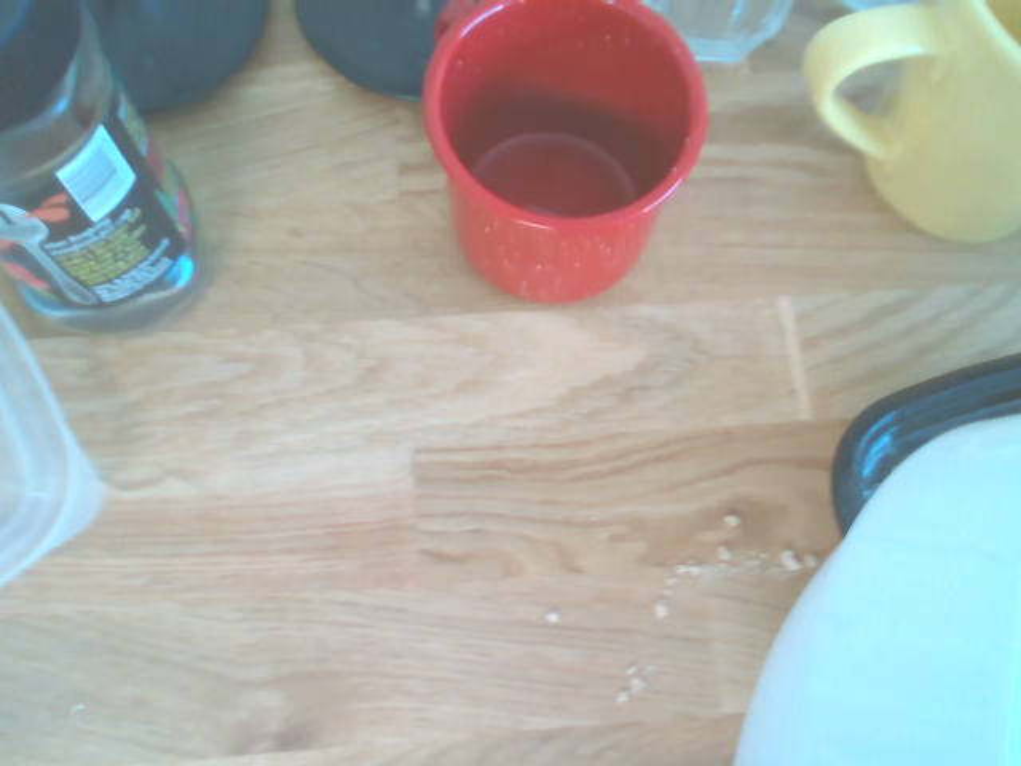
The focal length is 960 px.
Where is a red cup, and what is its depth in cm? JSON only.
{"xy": [568, 112], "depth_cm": 36.0}
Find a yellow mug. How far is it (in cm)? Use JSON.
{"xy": [942, 142], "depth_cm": 32.0}
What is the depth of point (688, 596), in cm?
32.9
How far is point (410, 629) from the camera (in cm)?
32.3
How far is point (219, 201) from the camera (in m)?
0.37
